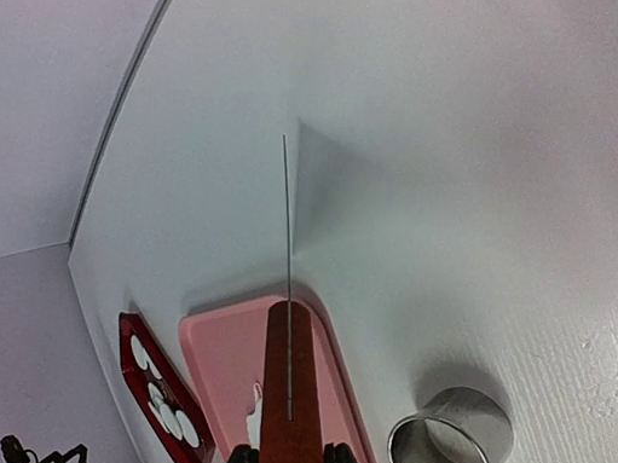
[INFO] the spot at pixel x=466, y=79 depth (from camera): 7 inches
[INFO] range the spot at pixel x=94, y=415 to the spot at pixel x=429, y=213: 36 inches
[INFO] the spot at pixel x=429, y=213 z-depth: 8 inches
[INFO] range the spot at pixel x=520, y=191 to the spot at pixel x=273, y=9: 8 inches
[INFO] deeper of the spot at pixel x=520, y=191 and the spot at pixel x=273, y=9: the spot at pixel x=273, y=9
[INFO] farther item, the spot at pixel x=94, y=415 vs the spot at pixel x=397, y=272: the spot at pixel x=94, y=415
